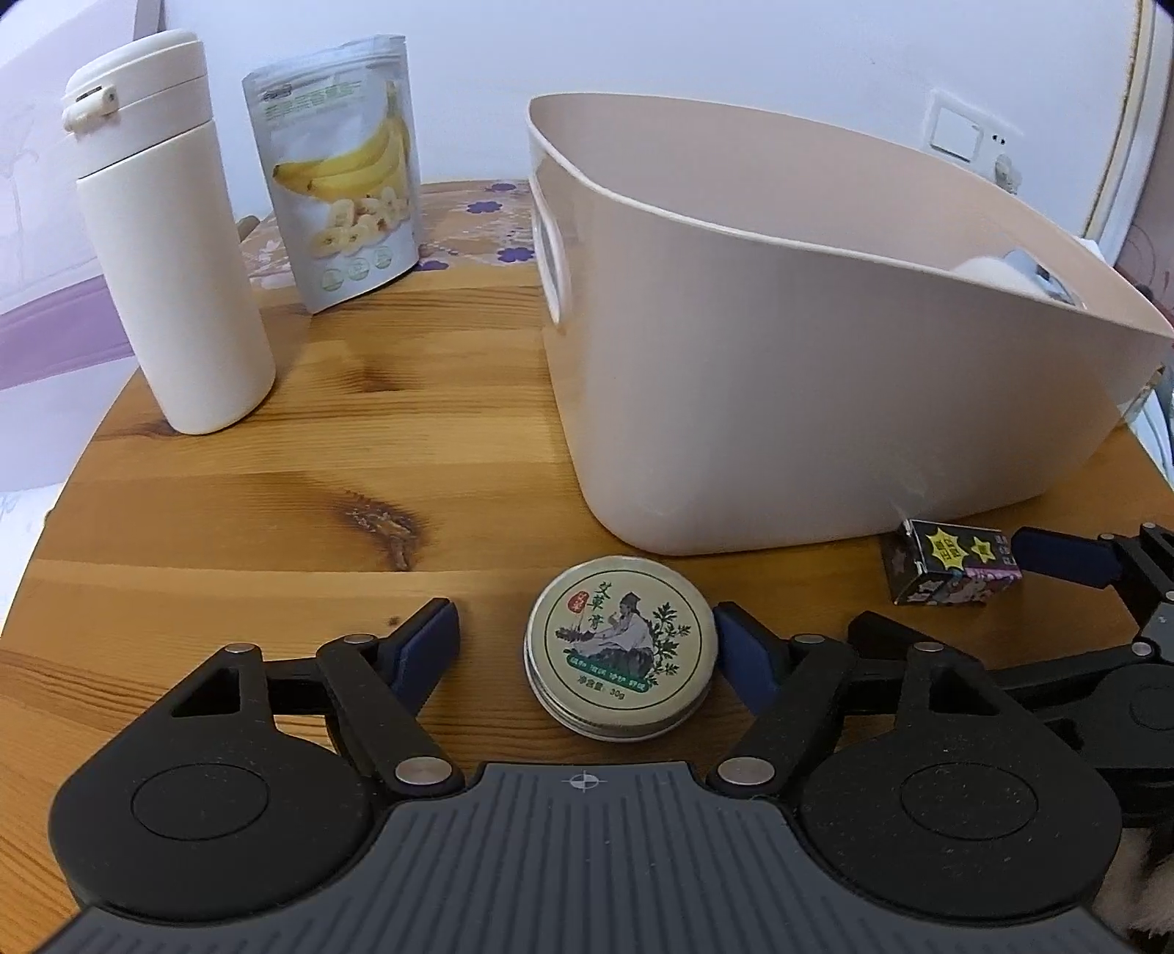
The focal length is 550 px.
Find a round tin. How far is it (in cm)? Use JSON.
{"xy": [621, 637], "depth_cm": 13.3}
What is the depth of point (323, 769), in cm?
5.7
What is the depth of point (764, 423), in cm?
12.5
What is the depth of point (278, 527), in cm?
18.2
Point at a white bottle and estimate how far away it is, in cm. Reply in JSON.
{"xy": [169, 282], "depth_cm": 15.8}
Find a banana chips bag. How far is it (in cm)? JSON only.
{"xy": [332, 114], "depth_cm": 22.3}
